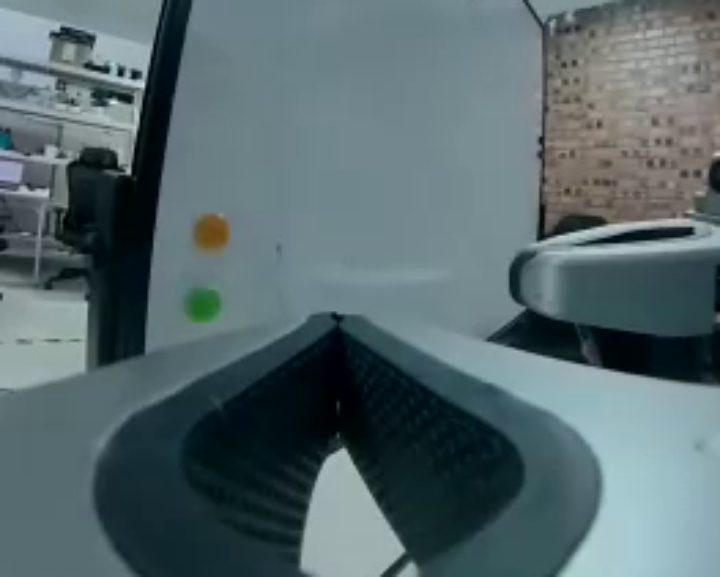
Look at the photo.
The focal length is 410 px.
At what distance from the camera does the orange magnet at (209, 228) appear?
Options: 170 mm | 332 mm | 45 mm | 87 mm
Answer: 332 mm
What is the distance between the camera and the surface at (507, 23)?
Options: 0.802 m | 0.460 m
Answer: 0.802 m
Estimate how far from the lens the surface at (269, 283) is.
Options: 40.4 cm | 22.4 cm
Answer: 40.4 cm
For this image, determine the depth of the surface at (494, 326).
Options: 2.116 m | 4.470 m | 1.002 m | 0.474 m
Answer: 1.002 m
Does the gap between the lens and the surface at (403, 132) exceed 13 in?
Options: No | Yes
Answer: Yes
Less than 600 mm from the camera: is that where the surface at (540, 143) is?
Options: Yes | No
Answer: No
